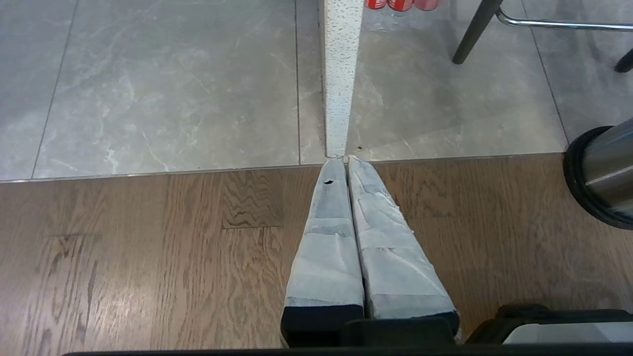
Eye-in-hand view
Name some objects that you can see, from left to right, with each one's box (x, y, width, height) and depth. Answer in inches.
- white speckled panel: [321, 0, 42, 156]; 13.8 in
- metal trash can: [563, 118, 70, 112]; 25.4 in

